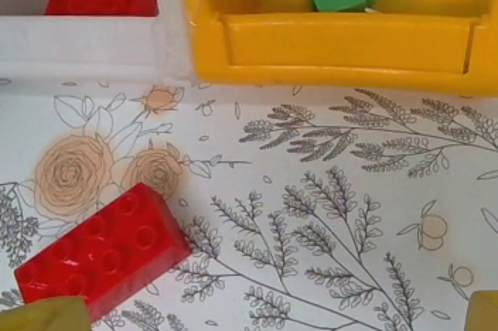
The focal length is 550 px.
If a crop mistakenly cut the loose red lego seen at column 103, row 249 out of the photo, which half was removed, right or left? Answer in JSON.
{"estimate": "left"}

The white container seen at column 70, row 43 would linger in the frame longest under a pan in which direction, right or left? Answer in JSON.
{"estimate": "left"}

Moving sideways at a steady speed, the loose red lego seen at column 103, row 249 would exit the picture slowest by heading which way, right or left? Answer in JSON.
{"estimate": "right"}

